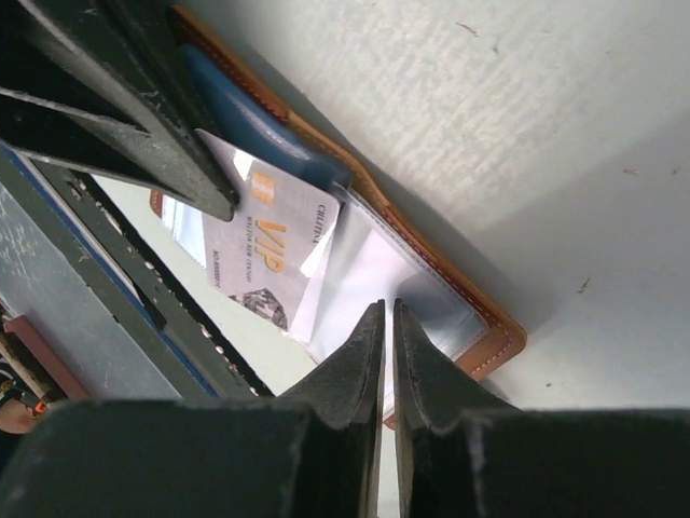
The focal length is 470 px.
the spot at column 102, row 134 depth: 6.4 inches.
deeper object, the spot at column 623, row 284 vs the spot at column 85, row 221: The spot at column 85, row 221.
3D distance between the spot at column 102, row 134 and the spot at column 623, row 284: 6.6 inches.
